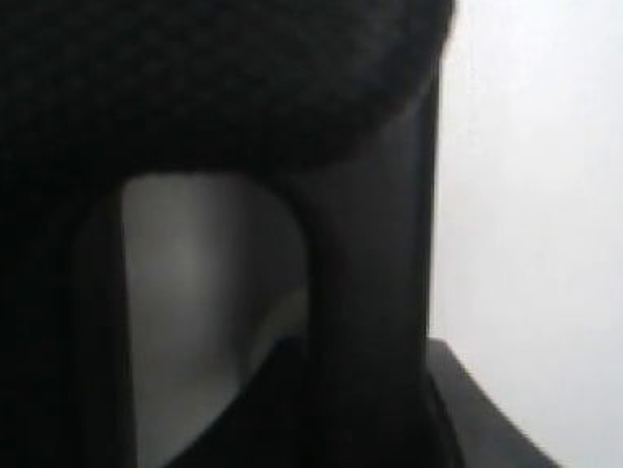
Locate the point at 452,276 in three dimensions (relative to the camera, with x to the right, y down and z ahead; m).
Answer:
(0.023, 0.007, 0.131)

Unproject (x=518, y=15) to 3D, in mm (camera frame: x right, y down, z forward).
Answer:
(31, -33, 118)

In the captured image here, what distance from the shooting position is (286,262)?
0.13 metres

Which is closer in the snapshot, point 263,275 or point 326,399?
point 326,399

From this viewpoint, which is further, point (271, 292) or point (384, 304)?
point (271, 292)

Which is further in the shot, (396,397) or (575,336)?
(575,336)

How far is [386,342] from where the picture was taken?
8.3 centimetres

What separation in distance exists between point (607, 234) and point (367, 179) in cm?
6.9

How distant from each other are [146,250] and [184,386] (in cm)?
2.5

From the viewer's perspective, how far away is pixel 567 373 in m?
0.14

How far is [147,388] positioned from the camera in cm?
13.5

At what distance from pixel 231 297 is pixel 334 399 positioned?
1.97 inches

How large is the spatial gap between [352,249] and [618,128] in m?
0.07

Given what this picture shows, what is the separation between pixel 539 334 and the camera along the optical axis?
0.444 ft

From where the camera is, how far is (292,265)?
13.1 centimetres

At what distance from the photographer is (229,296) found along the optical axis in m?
0.13

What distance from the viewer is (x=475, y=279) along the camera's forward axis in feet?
0.43

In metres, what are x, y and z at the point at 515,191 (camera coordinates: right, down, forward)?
(0.033, -0.007, 0.127)

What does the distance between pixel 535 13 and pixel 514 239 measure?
0.118 feet

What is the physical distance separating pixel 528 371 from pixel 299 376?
0.06 m

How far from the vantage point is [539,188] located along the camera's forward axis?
0.417 ft
